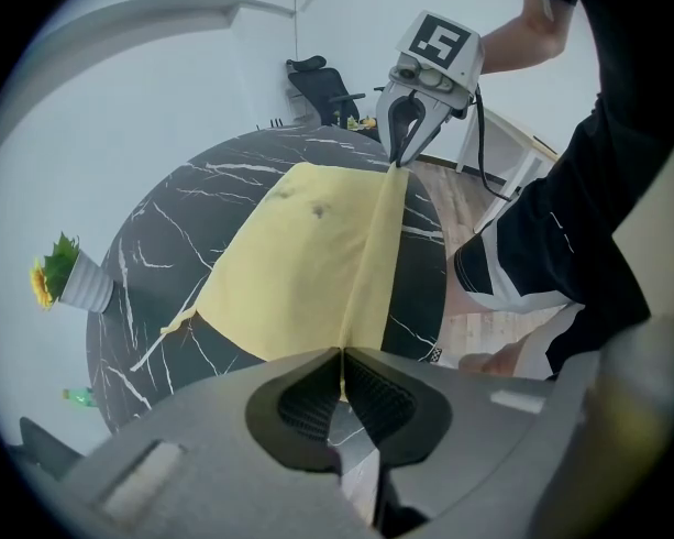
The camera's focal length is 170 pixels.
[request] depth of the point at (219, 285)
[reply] roughly 15.5 centimetres
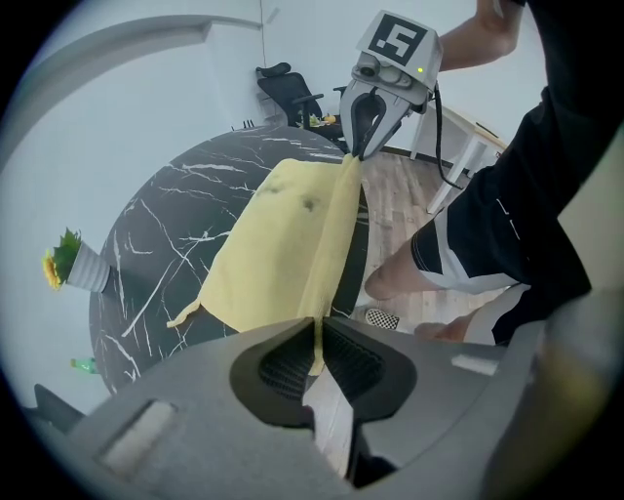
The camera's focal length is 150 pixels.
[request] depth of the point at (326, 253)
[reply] roughly 14.6 centimetres
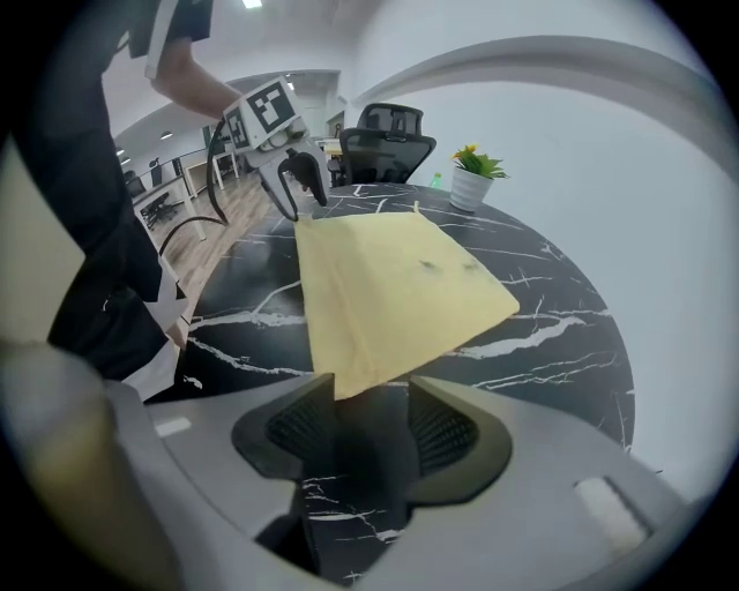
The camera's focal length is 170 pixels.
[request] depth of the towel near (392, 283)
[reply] roughly 19.9 centimetres
